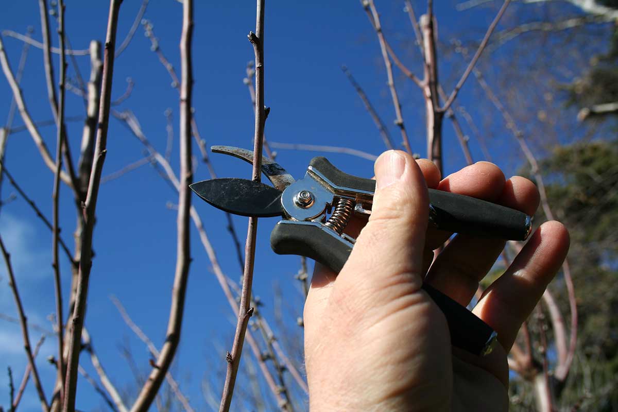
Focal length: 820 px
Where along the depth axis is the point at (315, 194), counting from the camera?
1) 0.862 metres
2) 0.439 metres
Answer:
2
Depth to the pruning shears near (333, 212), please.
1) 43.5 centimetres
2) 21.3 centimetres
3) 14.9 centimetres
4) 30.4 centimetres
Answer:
1
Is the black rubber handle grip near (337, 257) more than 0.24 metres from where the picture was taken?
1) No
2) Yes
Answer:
2
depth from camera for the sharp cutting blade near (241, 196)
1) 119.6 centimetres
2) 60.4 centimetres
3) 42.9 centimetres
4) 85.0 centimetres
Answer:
3
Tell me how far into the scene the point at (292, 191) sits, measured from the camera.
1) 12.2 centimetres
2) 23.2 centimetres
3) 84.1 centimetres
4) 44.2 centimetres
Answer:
4
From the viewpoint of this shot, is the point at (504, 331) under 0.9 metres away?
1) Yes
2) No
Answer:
1
